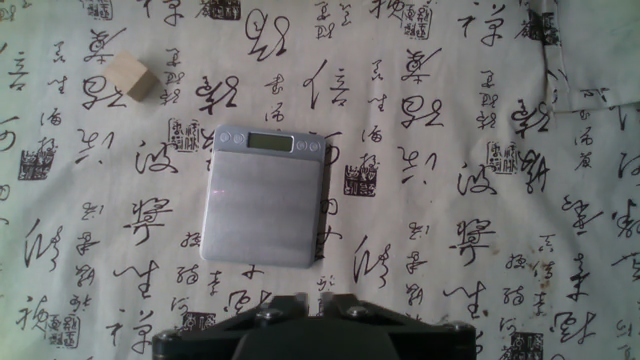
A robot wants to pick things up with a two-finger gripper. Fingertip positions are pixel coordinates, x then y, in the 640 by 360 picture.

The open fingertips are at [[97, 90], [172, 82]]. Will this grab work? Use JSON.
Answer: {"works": true}

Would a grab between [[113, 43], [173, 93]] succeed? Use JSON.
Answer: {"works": true}

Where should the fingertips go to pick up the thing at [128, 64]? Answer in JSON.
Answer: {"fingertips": [[102, 103], [162, 52]]}

